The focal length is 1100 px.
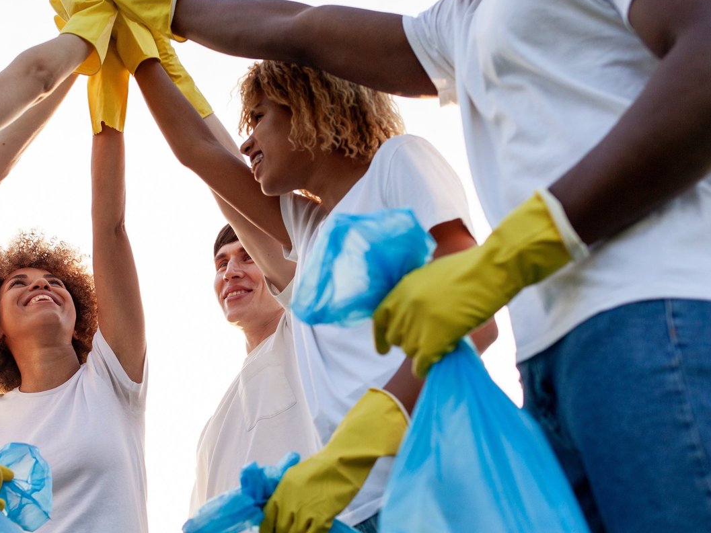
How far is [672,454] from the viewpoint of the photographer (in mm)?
1354

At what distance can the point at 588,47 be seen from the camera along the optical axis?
1681 millimetres

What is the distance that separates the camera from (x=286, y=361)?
128 inches

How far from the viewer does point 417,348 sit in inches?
61.9

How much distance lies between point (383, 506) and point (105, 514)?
1629 mm

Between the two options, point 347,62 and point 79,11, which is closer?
point 347,62

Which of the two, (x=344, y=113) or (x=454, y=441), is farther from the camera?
(x=344, y=113)

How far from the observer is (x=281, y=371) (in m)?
3.24

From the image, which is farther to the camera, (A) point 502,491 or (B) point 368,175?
(B) point 368,175

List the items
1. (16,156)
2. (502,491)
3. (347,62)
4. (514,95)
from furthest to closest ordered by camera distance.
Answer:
1. (16,156)
2. (347,62)
3. (514,95)
4. (502,491)

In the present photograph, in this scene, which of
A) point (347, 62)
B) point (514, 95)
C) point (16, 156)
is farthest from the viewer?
point (16, 156)

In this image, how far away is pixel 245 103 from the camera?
2.84 metres

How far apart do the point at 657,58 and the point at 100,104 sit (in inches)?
80.9

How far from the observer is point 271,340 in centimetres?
336

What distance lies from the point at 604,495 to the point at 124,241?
7.28ft

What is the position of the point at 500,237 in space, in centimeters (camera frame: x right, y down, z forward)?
(20, -4, 154)

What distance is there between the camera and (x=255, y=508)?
1.89 m

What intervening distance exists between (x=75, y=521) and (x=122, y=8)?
1410 millimetres

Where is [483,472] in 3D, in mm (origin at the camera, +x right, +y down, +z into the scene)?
(166, 268, 1440)

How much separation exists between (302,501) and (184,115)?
1.54 meters

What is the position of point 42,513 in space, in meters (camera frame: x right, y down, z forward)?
(-0.68, 0.54, 2.36)

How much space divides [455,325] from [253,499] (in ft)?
1.88

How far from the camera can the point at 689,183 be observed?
59.1 inches
